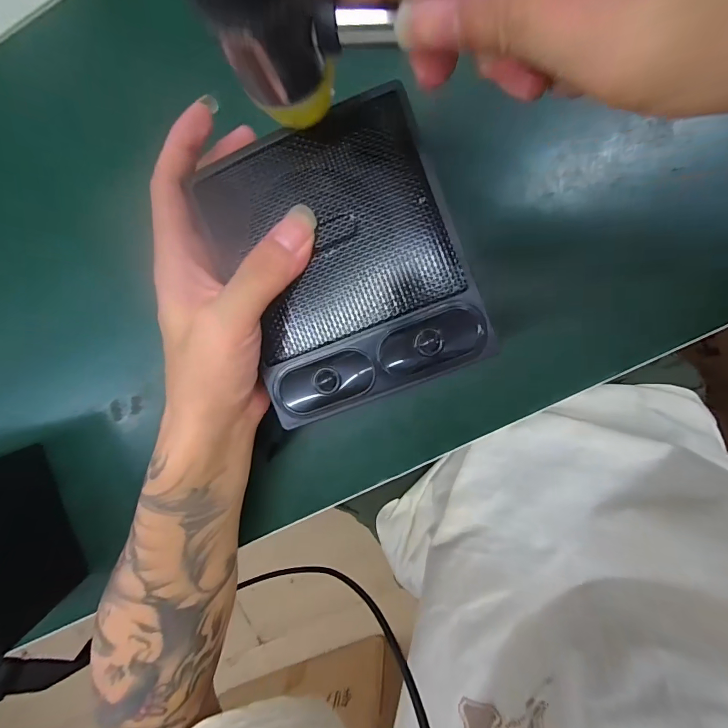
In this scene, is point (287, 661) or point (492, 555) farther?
point (287, 661)

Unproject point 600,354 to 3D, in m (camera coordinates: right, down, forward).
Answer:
(0.162, -0.007, 0.275)

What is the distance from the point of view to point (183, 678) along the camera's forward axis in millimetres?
274

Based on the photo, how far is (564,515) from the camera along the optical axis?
37.7 centimetres

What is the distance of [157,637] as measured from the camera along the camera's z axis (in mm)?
258

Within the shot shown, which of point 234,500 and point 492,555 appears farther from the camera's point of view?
point 492,555

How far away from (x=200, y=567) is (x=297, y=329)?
0.547 feet

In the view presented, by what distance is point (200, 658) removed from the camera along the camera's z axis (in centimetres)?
28.2

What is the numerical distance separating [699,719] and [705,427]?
0.33 metres

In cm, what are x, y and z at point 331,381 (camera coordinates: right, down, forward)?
(-1.7, 0.9, 21.1)

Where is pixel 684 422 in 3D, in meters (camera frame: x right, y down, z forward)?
(0.341, 0.061, 0.430)

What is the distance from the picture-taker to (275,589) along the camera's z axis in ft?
4.02

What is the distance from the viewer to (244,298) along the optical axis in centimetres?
17.8

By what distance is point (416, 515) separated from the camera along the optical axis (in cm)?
48.7

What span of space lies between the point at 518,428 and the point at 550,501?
78 mm

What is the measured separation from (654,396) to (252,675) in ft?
4.24

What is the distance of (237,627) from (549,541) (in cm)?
113.0

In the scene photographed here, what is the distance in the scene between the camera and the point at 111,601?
257 mm

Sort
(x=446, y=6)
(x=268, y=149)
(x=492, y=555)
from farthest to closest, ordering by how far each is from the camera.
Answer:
(x=492, y=555) → (x=268, y=149) → (x=446, y=6)

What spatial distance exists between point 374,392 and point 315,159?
0.12 m

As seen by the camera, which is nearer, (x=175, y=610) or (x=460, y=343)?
(x=460, y=343)

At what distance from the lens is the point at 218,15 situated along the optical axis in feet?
0.35

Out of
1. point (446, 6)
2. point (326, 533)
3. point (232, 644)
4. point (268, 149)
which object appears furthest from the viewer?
point (232, 644)
